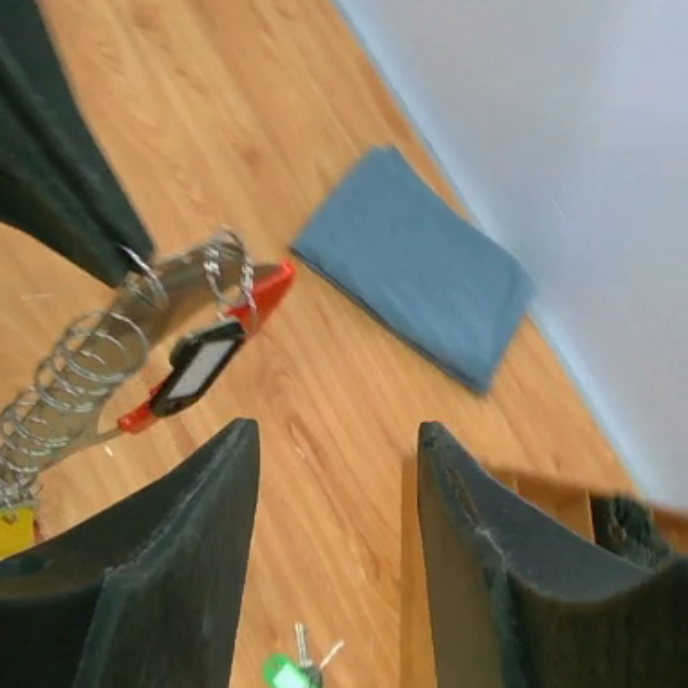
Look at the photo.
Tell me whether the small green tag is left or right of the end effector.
left
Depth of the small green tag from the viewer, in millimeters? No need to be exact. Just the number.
491
